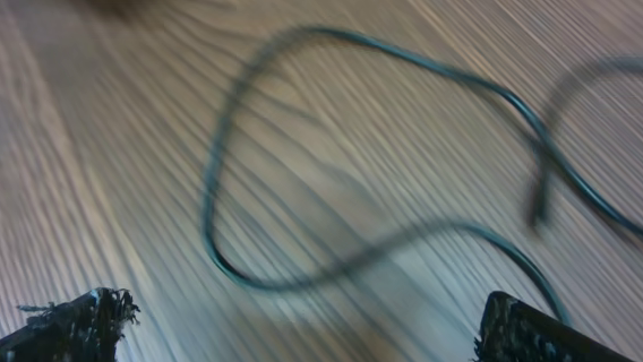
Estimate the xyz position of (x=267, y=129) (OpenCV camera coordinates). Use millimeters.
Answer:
(-30, -29, 205)

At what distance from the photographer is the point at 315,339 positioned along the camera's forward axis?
0.18 meters

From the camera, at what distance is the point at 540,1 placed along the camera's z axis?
0.23 metres

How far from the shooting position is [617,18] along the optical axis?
0.22 m

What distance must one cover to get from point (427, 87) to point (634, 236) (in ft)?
0.42

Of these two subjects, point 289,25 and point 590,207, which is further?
point 289,25

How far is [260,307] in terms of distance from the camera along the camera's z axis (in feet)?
0.59

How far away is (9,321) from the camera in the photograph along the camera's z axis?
0.18 m

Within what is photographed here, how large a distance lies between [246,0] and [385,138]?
0.412ft

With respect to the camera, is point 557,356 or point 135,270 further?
point 135,270

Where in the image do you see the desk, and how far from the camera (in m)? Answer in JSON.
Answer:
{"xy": [60, 143], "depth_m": 0.204}

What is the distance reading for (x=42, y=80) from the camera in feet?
0.70

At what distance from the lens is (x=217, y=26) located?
0.732 ft

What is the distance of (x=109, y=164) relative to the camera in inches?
7.87

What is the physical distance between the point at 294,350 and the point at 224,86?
148 mm

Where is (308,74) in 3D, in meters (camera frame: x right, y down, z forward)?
(-0.008, -0.063, 0.214)

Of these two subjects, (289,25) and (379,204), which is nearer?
(379,204)

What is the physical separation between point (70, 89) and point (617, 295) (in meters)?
0.31
